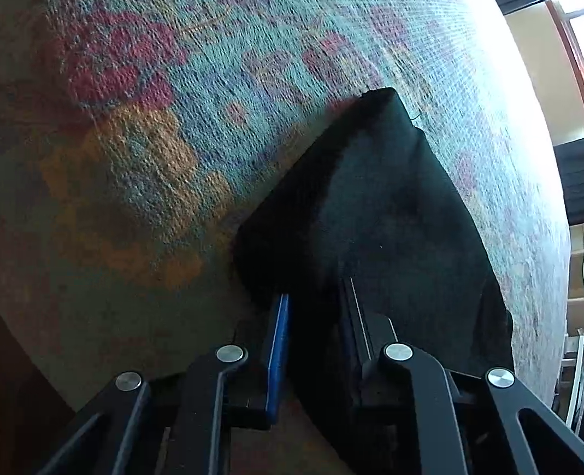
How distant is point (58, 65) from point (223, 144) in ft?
0.225

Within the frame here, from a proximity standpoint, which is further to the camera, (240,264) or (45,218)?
(240,264)

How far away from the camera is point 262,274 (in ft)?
0.395

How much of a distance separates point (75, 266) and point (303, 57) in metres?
0.144

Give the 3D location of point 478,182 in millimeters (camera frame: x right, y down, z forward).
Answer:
(229, -64, 361)

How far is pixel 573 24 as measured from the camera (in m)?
1.715

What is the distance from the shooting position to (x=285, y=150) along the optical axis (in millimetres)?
144

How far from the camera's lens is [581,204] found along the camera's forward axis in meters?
2.272

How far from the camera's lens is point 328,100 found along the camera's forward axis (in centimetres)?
16.5

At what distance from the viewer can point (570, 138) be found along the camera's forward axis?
7.371ft

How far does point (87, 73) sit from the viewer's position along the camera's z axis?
85 millimetres

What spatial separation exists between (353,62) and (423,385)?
0.606ft

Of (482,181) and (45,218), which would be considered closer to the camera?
(45,218)

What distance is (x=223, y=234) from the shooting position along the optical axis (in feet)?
0.397

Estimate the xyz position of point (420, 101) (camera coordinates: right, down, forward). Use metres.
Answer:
(0.112, -0.116, 0.258)

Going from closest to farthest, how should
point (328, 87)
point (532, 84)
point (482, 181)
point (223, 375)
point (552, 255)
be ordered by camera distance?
point (223, 375)
point (328, 87)
point (482, 181)
point (552, 255)
point (532, 84)

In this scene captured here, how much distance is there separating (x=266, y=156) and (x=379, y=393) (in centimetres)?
10.1
